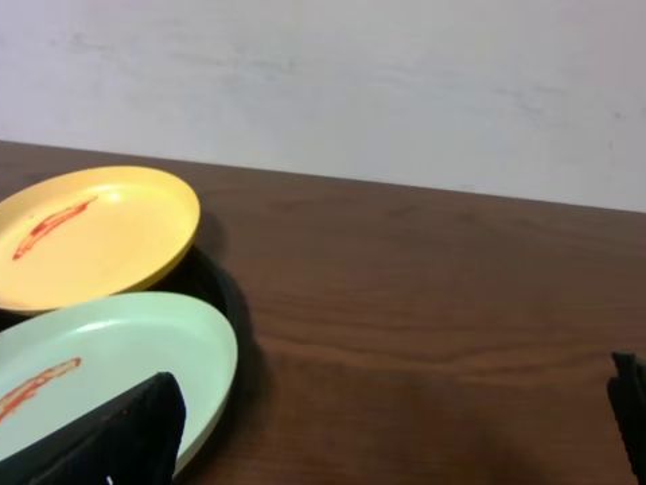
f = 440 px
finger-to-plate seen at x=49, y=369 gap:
29 centimetres
